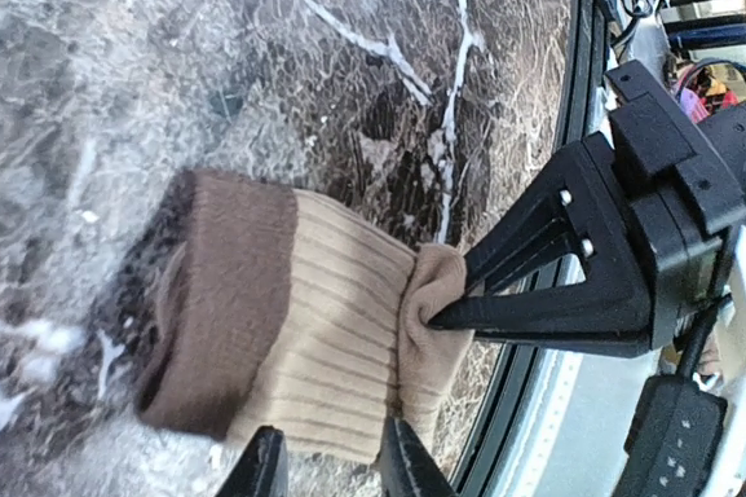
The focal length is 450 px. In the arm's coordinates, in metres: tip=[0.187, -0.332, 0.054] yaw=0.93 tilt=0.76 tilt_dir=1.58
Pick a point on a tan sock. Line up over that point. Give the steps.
Tan sock: pixel (292, 308)
Where the gripper would land: (250, 386)
Offset right in the image ≈ 0.015 m
Offset up in the image ≈ 0.022 m
Image right, in the arm's axes = (cos(yaw), sin(yaw)) = (cos(0.93), sin(0.93)) = (0.598, 0.802)
Image up, in the arm's axes = (-sin(yaw), cos(yaw)) = (-0.802, 0.598)
Move = offset right × image right + offset up × image up = 0.015 × (0.598, 0.802) + 0.022 × (-0.802, 0.598) = (-0.009, 0.025) m
New position = tip + move = (0.187, -0.332) + (-0.009, 0.025) = (0.178, -0.307) m
Distance to move = √((-0.009)² + 0.025²) = 0.027 m
Lined up to begin with (within 0.02 m)? 0.027 ≥ 0.02, so no
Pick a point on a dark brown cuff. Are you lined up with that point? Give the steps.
Dark brown cuff: pixel (224, 285)
Where the gripper would land: (250, 386)
Offset right in the image ≈ -0.007 m
Offset up in the image ≈ 0.032 m
Image right, in the arm's axes = (cos(yaw), sin(yaw)) = (cos(0.93), sin(0.93)) = (0.598, 0.802)
Image up, in the arm's axes = (-sin(yaw), cos(yaw)) = (-0.802, 0.598)
Move = offset right × image right + offset up × image up = -0.007 × (0.598, 0.802) + 0.032 × (-0.802, 0.598) = (-0.030, 0.014) m
New position = tip + move = (0.187, -0.332) + (-0.030, 0.014) = (0.157, -0.318) m
Distance to move = √((-0.030)² + 0.014²) = 0.033 m
Lined up (within 0.02 m)? 0.033 ≥ 0.02, so no
